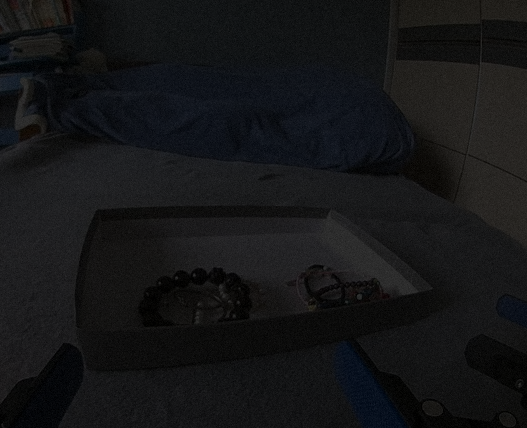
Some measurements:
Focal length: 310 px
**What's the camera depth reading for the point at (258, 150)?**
about 98.9 centimeters

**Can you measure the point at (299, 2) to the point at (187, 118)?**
about 134.3 centimeters

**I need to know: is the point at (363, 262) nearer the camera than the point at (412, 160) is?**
yes

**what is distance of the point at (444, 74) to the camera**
about 145.9 centimeters

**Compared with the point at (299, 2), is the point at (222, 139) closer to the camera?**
yes

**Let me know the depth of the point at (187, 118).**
about 94.7 centimeters

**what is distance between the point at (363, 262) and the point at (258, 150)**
about 70.0 centimeters

